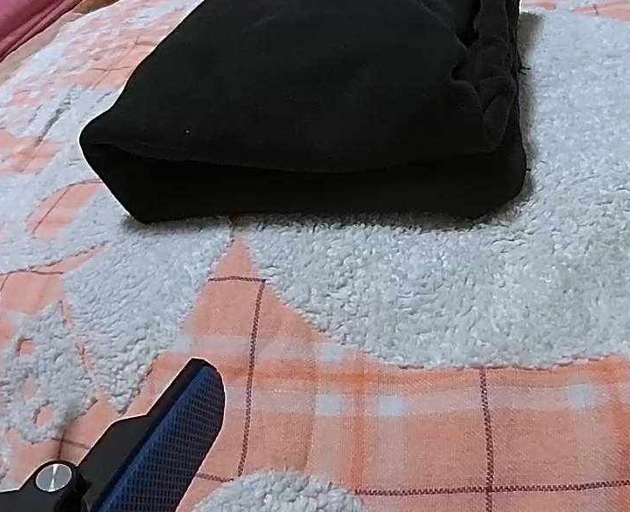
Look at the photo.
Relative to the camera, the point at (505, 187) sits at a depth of 19.5 centimetres.
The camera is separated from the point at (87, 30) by 57.4 centimetres.
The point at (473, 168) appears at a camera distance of 19.2 centimetres.
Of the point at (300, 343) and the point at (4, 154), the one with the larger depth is the point at (4, 154).
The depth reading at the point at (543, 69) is 27.3 centimetres.
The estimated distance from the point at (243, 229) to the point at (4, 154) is 27.9 centimetres.
